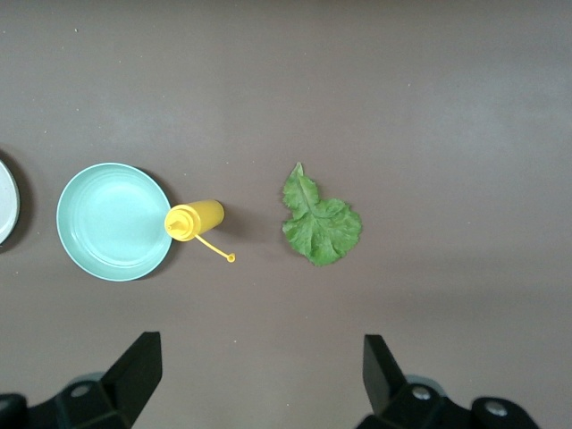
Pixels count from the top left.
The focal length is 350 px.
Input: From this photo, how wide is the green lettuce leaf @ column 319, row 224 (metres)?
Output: Approximately 0.101 metres
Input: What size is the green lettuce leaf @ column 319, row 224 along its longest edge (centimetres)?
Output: Approximately 14.4 centimetres
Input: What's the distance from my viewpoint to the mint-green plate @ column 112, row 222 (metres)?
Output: Approximately 0.589 metres
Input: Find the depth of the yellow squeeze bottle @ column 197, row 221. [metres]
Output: Approximately 0.446 metres
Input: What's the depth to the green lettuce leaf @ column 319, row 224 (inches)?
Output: Approximately 22.5 inches
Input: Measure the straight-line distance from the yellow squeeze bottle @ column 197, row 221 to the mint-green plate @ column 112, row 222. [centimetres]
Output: Approximately 23.4 centimetres
